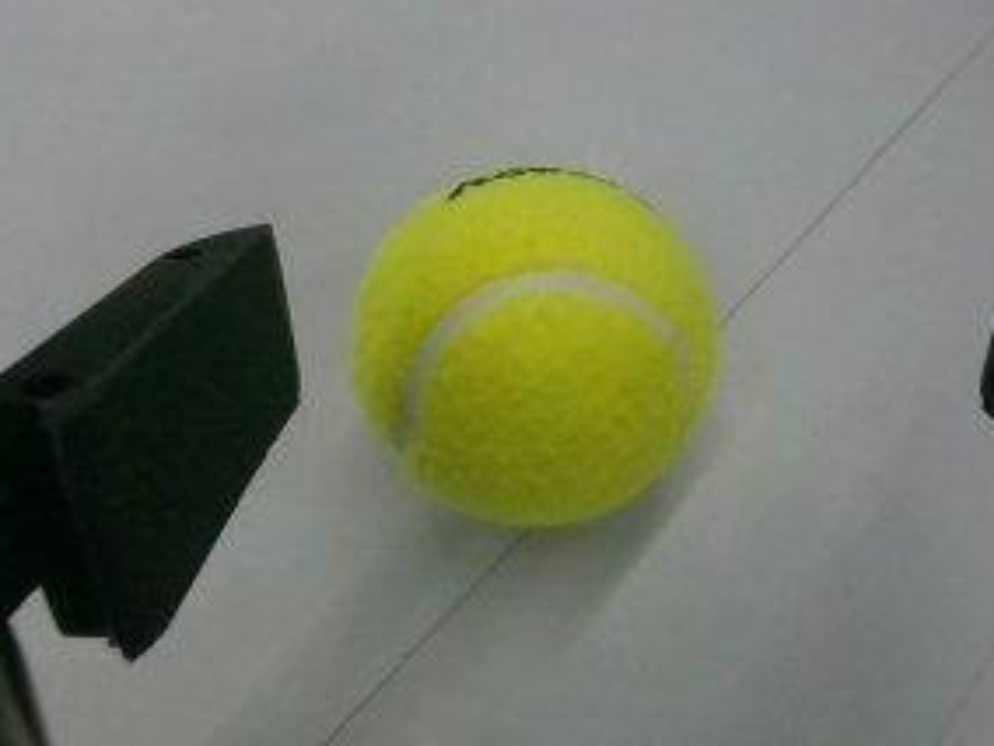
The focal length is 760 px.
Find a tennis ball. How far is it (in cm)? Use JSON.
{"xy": [537, 341], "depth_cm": 11.2}
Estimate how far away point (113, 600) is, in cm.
6.3
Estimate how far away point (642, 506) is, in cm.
16.4
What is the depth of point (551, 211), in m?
0.120
